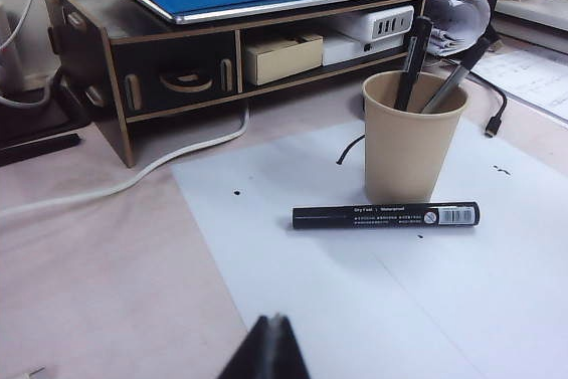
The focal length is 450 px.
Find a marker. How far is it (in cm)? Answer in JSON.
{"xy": [387, 215], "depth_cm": 33.0}
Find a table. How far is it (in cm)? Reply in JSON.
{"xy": [102, 279], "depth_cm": 28.6}
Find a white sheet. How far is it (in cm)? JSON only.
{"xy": [392, 289], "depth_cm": 29.0}
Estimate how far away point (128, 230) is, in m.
0.323
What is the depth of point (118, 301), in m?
0.273
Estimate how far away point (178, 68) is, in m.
0.374
